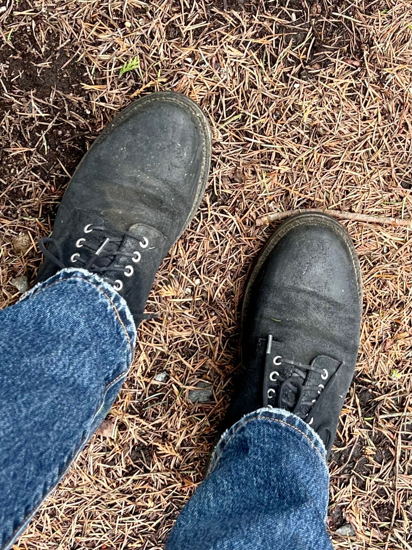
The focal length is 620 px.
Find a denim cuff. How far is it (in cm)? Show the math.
Position in the image: (277, 431)
Opposite edges: (221, 435), (315, 431)
Size in the image = sqrt((315 - 221)^2 + (435 - 431)^2) = 94 px
True size ≈ 7.8 cm
Depth = focal length * true size / size in the image = 620 * 7.8 / 94 = 51.4 cm
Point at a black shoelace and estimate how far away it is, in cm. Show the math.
Position in the image: (100, 257)
Opposite edges: (43, 238), (157, 315)
Size in the image = sqrt((157 - 43)^2 + (315 - 238)^2) = 138 px
True size ≈ 12.1 cm
Depth = focal length * true size / size in the image = 620 * 12.1 / 138 = 54.4 cm
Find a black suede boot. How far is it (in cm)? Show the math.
Position in the image: (301, 324)
Opposite edges: (289, 410), (314, 214)
Size in the image = sqrt((314 - 289)^2 + (410 - 214)^2) = 198 px
True size ≈ 18.5 cm
Depth = focal length * true size / size in the image = 620 * 18.5 / 198 = 57.9 cm
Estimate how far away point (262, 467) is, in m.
0.475
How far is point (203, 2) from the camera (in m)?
0.558
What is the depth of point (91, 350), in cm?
46.3
